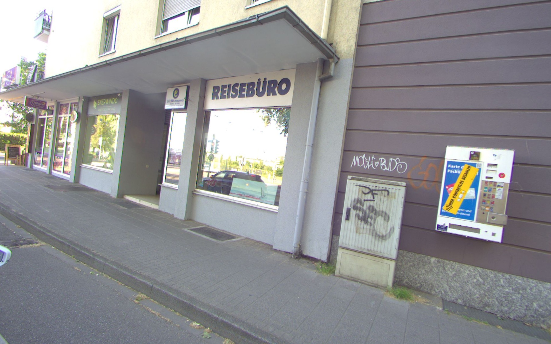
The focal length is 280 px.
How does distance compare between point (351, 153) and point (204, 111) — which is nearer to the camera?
point (351, 153)

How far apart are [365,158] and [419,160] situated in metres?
0.71

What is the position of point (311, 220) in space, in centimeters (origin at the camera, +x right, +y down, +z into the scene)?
(56, 62, 451)

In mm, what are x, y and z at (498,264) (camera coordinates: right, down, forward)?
(2673, 990, 3417)

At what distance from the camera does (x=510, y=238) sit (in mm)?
3355

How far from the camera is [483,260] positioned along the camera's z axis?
3.49m

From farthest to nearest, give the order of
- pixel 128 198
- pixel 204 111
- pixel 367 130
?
pixel 128 198 → pixel 204 111 → pixel 367 130

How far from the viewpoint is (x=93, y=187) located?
9911 mm

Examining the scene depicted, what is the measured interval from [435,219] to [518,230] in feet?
2.81

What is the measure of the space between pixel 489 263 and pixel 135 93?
9.25m

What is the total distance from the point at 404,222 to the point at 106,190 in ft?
30.0

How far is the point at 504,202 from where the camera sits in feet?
10.5

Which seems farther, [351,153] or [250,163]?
[250,163]

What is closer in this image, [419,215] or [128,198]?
[419,215]

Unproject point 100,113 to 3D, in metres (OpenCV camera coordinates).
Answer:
(-6.20, -2.24, 9.93)

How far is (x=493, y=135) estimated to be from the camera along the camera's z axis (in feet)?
11.5

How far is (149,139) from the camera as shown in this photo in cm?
907

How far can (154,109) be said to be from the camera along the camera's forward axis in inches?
359

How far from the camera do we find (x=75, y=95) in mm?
10471

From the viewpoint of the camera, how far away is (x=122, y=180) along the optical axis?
8.53 meters

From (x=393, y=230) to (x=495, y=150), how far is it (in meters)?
1.45

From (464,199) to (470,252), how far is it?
2.23 ft

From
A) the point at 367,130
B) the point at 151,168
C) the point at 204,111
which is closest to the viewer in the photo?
the point at 367,130
